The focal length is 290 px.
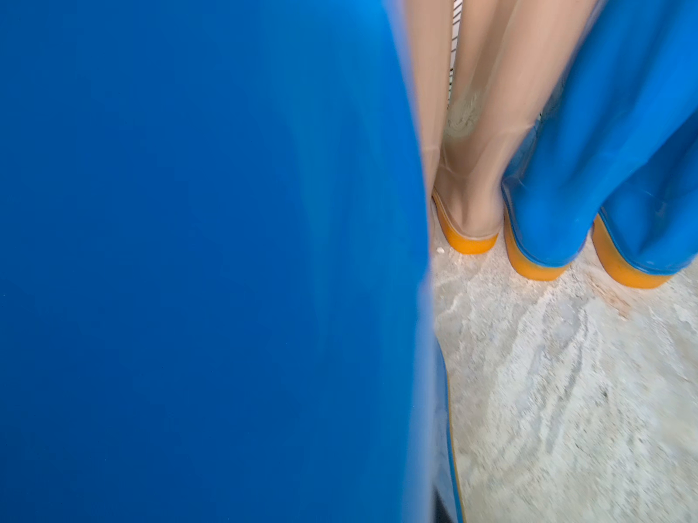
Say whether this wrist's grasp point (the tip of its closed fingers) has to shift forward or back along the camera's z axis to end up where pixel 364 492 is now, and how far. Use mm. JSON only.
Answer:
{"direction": "back", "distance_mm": 32}

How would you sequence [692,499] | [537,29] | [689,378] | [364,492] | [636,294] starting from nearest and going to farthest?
1. [364,492]
2. [537,29]
3. [692,499]
4. [689,378]
5. [636,294]

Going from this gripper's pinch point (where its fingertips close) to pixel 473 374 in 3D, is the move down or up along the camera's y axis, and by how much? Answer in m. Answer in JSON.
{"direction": "down", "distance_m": 0.043}

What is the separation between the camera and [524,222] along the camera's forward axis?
0.275 meters

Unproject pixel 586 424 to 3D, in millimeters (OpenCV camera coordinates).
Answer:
(190, 122, 218)

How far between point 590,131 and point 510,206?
0.343ft

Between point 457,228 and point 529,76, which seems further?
point 457,228

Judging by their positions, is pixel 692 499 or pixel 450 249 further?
pixel 450 249

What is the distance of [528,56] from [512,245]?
182 millimetres

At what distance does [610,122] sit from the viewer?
173mm

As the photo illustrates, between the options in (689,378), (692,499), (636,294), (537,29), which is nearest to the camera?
(537,29)

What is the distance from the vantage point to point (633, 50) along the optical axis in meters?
0.149

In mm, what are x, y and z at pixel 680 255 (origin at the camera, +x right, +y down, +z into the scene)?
(291, -5, 229)

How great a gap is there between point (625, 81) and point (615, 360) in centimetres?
21.4

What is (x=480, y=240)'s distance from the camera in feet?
0.996

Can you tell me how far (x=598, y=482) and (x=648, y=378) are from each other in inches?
3.96

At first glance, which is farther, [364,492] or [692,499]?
[692,499]

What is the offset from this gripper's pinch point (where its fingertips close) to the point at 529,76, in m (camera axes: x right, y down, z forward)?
(0.102, -0.157, 0.076)

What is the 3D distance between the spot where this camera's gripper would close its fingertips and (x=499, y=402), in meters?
0.193

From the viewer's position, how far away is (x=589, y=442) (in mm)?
211

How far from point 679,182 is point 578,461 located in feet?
0.737

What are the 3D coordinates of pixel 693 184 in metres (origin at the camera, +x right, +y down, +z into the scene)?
(0.273, -0.057, 0.205)

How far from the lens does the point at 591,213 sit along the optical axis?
219 millimetres

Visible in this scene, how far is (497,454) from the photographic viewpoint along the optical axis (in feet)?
0.707

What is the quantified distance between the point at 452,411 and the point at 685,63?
250 millimetres

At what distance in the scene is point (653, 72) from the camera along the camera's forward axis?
0.142 m

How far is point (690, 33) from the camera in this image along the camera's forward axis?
124 millimetres
